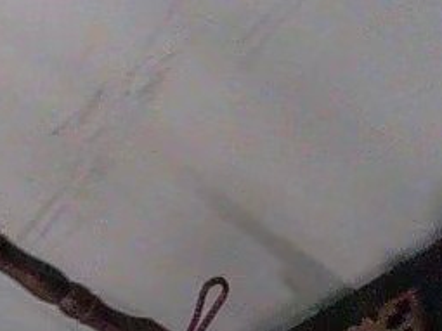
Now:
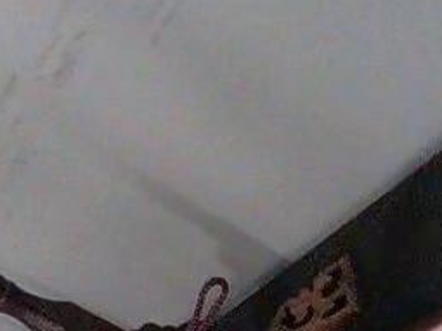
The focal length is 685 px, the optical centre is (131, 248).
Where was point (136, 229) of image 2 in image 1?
[203, 245]
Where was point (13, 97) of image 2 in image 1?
[97, 110]
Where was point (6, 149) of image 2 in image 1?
[84, 159]
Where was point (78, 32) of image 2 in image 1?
[170, 51]
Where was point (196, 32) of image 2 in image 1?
[286, 59]
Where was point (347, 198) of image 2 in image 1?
[418, 231]
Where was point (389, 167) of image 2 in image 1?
out of view
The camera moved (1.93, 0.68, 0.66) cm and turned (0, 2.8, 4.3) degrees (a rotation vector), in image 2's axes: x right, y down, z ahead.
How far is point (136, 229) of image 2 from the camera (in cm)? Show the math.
Same point in image 1: (203, 245)
Lens distortion: small
With the camera's turn undone = (203, 245) rotated by (0, -2.8, -4.3) degrees = (169, 241)
Shift in x = 169 - 136 = 33 px
Pixels from centre = 169 - 131 = 38 px
Depth = (focal length * move right - pixels from centre * move ahead) / shift = (685 * 1.93 - 38 * 0.66) / 33 = (1322.05 - 25.08) / 33 = 1296.97 / 33 = 39.3 cm
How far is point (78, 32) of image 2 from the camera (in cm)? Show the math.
Same point in image 1: (170, 51)
Lens distortion: small
With the camera's turn undone = (170, 51) rotated by (0, -2.8, -4.3) degrees = (122, 50)
Shift in x = 122 - 78 = 44 px
Pixels from centre = 122 - 131 = -9 px
Depth = (focal length * move right - pixels from centre * move ahead) / shift = (685 * 1.93 - (-9) * 0.66) / 44 = (1322.05 - (-5.94)) / 44 = 1327.99 / 44 = 30.2 cm
